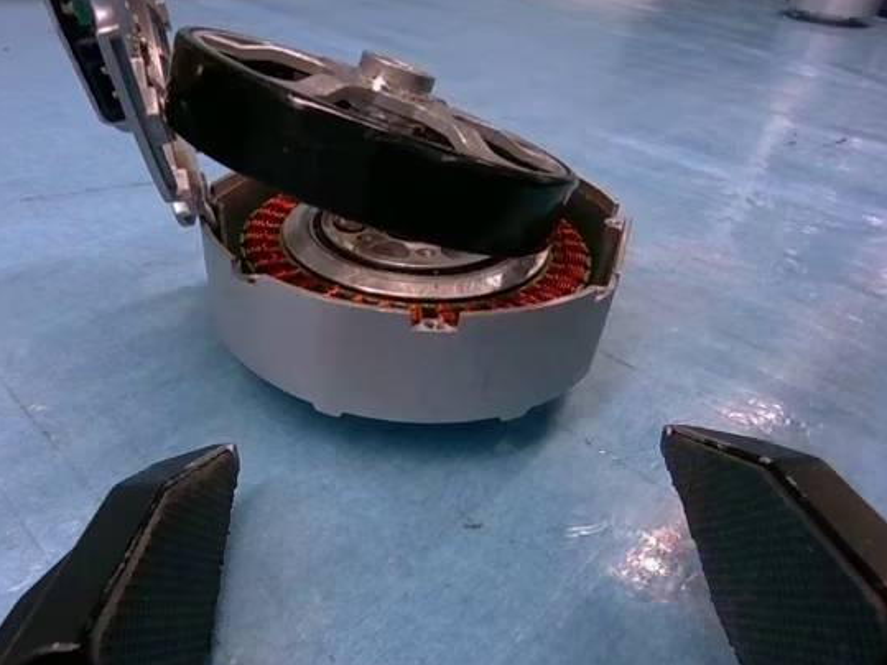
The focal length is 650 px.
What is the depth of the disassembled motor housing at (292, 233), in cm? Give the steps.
Real size ≈ 5.8 cm
Opposite edges: (246, 364), (352, 66)
Apparent size = √((352 − 246)² + (364 − 66)²) = 316 px
Distance from the camera = focal length × real size / apparent size = 650 × 5.8 / 316 = 11.9 cm
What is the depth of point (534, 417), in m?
0.14
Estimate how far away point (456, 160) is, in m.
0.10
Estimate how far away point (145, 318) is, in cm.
15.3
